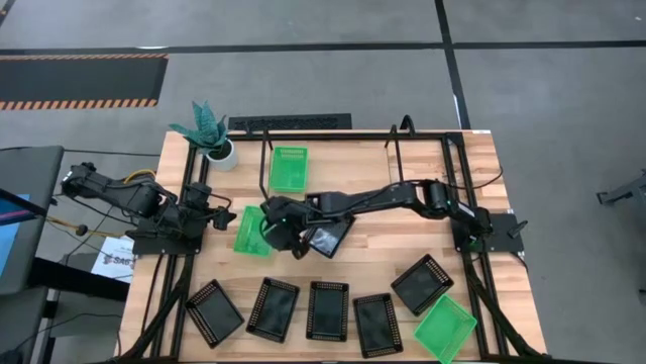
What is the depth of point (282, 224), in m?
0.816
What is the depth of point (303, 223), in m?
0.803
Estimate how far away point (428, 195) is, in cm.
74.7
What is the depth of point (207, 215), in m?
0.835
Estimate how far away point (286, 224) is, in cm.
82.1
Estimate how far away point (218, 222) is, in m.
0.803
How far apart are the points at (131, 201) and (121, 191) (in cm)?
4.6
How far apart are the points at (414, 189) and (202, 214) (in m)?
0.484
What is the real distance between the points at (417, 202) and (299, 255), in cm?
34.5
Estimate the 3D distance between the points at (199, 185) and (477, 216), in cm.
75.2
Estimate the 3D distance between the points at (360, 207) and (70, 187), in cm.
69.9
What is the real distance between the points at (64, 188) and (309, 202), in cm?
59.5
